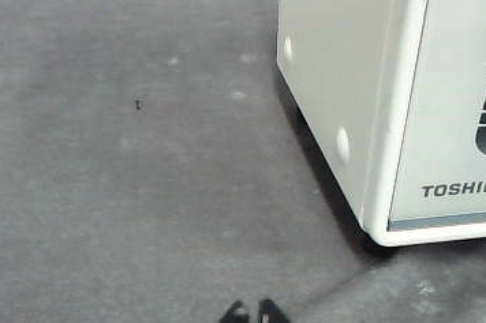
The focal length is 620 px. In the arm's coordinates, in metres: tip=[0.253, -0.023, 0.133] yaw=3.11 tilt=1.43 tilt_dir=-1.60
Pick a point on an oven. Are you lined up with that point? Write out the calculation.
Oven: pixel (449, 49)
Going straight down, the gripper lands: below the picture
Offset right in the picture: about 0.075 m
Offset up in the picture: about 0.126 m
Picture right, in the arm's axes = (cos(yaw), sin(yaw)) = (cos(3.11), sin(3.11)) = (-1.000, 0.032)
Picture up, in the arm's axes = (-sin(yaw), cos(yaw)) = (-0.032, -1.000)
Move = offset right * picture right + offset up * picture up = 0.075 * (-1.000, 0.032) + 0.126 * (-0.032, -1.000) = (-0.079, -0.124) m
New position = tip + move = (0.253, -0.023) + (-0.079, -0.124) = (0.174, -0.147) m
Length of the move = sqrt((-0.079)^2 + (-0.124)^2) = 0.147 m
Lined up (within 0.02 m)? 0.147 >= 0.02, so no
